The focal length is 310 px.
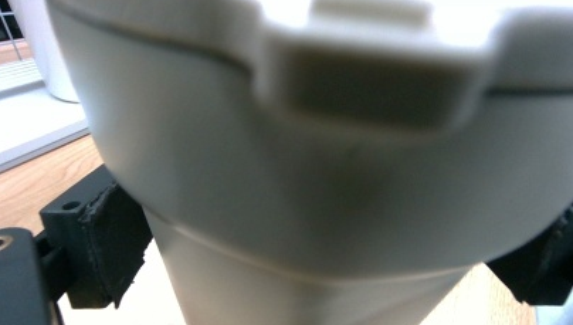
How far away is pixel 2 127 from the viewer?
0.22 metres

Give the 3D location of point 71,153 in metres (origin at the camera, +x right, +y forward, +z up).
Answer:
(-0.158, 0.223, 0.006)

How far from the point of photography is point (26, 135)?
0.21m

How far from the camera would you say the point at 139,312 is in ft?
0.45

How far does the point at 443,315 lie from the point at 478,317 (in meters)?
0.02

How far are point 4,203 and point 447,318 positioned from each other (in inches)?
10.00

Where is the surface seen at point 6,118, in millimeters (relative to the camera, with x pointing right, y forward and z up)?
(-208, 225, 33)

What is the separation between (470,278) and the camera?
0.17m

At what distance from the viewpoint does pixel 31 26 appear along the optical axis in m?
0.21

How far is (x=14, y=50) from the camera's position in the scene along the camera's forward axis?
0.37 m

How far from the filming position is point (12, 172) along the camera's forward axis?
7.97 inches

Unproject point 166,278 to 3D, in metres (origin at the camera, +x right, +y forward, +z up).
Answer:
(-0.060, 0.153, -0.058)

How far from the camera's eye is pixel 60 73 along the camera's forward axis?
230 millimetres

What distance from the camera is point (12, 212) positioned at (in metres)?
0.18

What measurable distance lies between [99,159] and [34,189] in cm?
4.3
